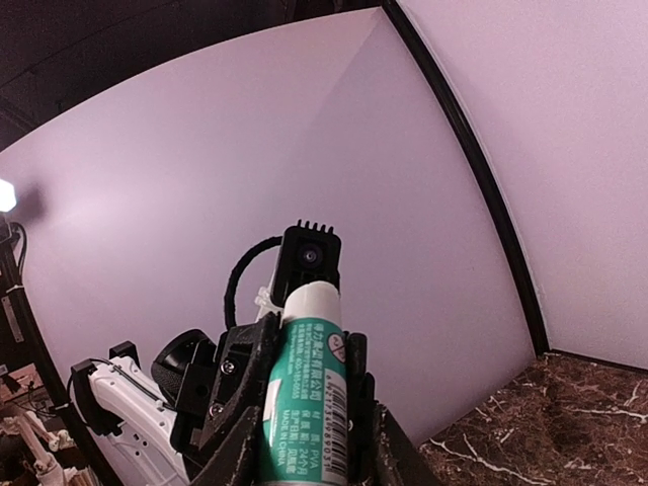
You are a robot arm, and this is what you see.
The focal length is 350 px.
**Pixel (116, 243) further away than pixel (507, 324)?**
Nope

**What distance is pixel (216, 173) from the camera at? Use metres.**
0.619

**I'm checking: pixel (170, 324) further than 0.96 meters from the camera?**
Nope

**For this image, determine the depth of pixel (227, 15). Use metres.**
2.532

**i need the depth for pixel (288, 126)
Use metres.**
0.651

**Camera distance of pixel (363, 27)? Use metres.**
0.704

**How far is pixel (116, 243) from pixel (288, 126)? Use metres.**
0.397

